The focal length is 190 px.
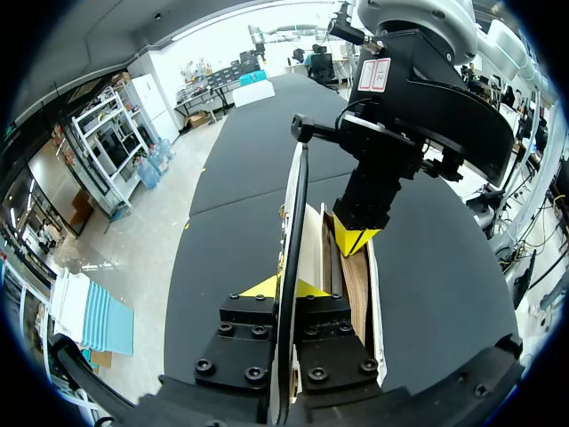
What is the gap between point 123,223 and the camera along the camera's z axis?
2.174 metres

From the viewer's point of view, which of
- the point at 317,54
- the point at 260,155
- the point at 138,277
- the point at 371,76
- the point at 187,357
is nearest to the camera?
the point at 371,76

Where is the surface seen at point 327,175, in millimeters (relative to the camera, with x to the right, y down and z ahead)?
(111, -92, 467)

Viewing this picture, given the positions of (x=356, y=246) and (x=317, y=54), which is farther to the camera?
(x=317, y=54)

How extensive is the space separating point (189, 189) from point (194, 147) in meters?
1.540

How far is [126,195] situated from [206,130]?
2315mm

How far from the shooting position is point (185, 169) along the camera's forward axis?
104.41 inches

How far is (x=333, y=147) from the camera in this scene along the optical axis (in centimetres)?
55.0

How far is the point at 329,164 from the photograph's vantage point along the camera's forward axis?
0.497 meters

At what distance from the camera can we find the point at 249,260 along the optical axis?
35.7cm

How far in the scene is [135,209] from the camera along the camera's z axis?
2318mm

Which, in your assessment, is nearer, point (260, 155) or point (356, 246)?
point (356, 246)

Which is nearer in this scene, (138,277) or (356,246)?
(356,246)

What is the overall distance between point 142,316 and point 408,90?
1.935 meters

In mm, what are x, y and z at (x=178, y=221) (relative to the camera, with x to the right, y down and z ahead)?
(-1155, 101, 1822)

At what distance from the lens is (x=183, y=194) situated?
2.163 metres

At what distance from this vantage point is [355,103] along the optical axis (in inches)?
4.77

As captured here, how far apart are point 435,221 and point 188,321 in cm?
53.8

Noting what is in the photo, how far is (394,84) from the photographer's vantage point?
83mm

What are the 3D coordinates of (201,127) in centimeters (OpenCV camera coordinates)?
(-210.6, -213.6, 411.8)

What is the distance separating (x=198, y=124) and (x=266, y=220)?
5144mm

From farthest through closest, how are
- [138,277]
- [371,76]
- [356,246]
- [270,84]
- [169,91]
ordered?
1. [169,91]
2. [138,277]
3. [270,84]
4. [356,246]
5. [371,76]

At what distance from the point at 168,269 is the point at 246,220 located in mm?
1452
